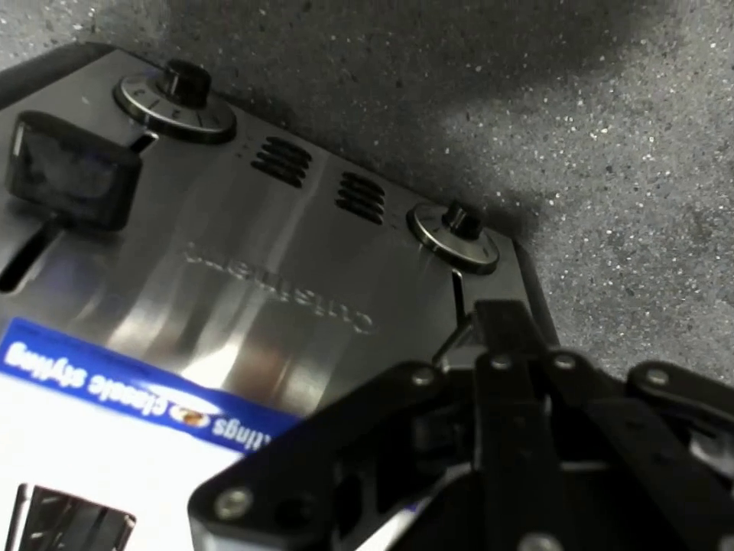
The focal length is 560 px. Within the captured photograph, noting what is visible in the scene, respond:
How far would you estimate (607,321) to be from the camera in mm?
361

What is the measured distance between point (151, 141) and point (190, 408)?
0.113 meters

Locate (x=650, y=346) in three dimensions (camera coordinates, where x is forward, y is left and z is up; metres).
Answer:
(0.372, -0.193, -0.048)

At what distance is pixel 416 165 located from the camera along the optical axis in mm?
306

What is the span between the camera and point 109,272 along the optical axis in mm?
169

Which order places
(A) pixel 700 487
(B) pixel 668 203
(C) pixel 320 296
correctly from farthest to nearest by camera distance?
1. (B) pixel 668 203
2. (C) pixel 320 296
3. (A) pixel 700 487

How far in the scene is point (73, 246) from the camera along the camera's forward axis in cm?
16.8

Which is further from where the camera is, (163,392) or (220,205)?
(220,205)

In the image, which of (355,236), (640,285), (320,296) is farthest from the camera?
(640,285)

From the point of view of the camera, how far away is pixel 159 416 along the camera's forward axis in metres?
0.161

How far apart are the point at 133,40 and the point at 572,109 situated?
0.222 metres

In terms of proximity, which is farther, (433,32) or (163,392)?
(433,32)

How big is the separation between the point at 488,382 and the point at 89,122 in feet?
0.587

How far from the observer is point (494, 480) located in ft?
0.269

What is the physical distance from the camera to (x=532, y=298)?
0.889 feet

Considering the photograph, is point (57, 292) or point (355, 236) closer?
point (57, 292)

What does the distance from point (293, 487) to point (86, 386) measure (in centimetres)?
9.3

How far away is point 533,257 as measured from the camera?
1.106ft

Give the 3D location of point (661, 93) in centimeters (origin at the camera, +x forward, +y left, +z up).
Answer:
(27.8, -15.0, 9.2)

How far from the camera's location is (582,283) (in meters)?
0.346

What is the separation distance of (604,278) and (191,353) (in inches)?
10.52

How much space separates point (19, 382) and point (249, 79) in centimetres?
18.6

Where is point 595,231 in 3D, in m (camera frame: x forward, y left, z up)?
(0.324, -0.135, 0.026)
